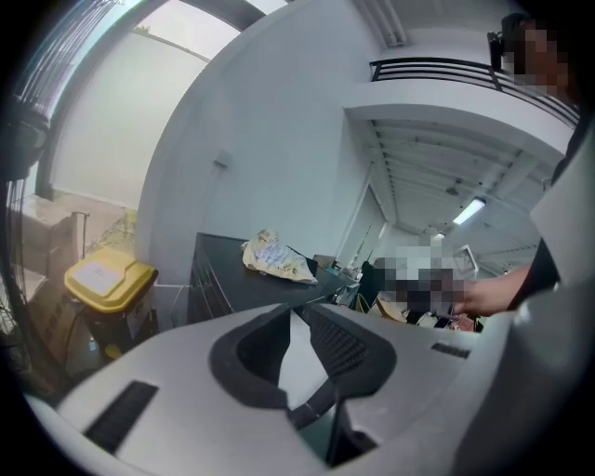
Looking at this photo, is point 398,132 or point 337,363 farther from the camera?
point 398,132

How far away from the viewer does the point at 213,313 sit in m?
0.319

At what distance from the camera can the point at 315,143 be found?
1.128m

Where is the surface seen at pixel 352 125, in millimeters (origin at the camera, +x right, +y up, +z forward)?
(662, 1356, 1365)

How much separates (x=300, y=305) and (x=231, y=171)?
2.748 feet

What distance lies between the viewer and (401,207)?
3.704 metres

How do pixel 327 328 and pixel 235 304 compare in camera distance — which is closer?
pixel 327 328

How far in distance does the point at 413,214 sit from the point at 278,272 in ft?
16.062

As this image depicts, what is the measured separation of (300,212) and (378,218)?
12.071 feet

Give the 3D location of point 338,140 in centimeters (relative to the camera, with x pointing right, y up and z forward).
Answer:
(44.3, 104.6, 131.6)

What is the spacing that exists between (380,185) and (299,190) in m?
2.363

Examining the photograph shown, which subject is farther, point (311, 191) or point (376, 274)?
point (376, 274)

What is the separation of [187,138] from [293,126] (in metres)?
0.749

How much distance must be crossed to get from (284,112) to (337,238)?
1749mm

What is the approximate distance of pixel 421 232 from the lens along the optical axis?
3.998 metres

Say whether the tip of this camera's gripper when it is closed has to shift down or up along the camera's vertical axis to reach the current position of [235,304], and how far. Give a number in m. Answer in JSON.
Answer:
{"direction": "down", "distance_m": 0.094}

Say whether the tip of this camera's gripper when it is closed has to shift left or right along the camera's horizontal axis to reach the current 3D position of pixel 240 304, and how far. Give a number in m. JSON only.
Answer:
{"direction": "left", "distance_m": 0.136}

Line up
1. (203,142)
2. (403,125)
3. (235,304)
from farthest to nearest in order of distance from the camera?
(403,125)
(203,142)
(235,304)

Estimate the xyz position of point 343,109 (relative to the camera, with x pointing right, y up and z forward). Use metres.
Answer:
(0.497, 1.400, 1.177)

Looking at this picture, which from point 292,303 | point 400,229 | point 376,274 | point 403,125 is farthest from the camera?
point 400,229

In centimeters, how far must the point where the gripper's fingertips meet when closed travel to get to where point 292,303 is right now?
28.4

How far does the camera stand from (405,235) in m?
4.336

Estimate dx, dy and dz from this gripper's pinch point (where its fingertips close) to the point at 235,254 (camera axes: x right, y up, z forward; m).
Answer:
(-0.253, -0.015, 0.410)

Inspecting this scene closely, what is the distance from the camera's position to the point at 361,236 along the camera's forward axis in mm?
3423

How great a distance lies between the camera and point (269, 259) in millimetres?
491

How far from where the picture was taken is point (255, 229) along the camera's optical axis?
105.1 centimetres

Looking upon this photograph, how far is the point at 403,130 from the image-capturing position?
4.190 feet
